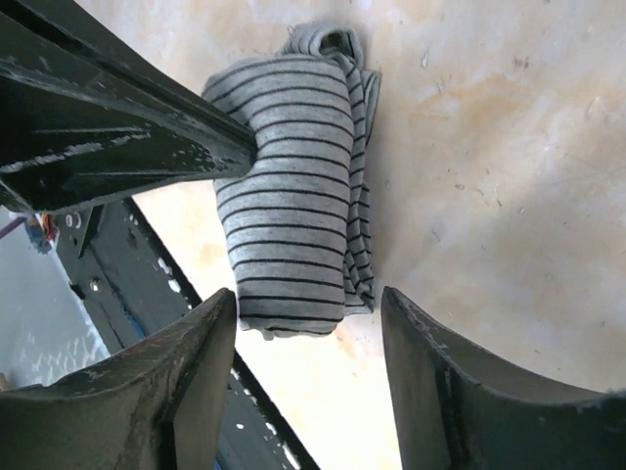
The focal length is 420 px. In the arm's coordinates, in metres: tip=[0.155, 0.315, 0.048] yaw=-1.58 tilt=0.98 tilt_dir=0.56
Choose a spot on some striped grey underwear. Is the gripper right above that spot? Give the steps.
Striped grey underwear: pixel (301, 93)
Spot straight below the gripper: (309, 296)
Gap right in the image ≈ -0.006 m
Gap up in the image ≈ 0.070 m
Image right, in the arm's axes = (cos(yaw), sin(yaw)) = (cos(-1.58), sin(-1.58)) = (-0.009, -1.000)
Image up, in the arm's axes = (-sin(yaw), cos(yaw)) = (1.000, -0.009)
Move = gap right * image right + gap up * image up = -0.006 * (-0.009, -1.000) + 0.070 * (1.000, -0.009) = (0.070, 0.005) m
Target = tip + move = (0.155, 0.315) + (0.070, 0.005) = (0.225, 0.320) m
Distance to move = sqrt(0.070^2 + 0.005^2) = 0.070 m
Lined up (within 0.02 m)? 0.070 >= 0.02, so no
